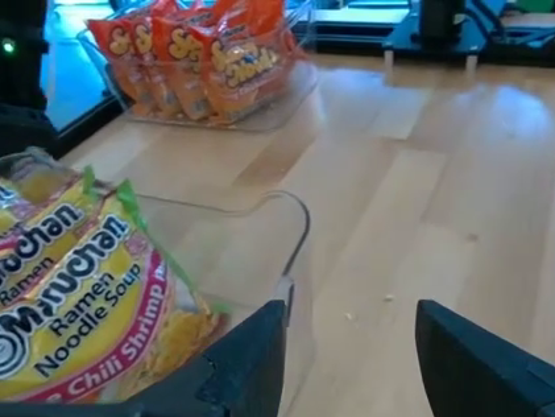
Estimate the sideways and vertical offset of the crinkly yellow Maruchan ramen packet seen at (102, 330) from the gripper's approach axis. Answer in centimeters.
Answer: Left 11.2 centimeters, down 5.6 centimeters
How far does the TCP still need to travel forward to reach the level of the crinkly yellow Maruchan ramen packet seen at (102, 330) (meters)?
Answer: 0.083 meters
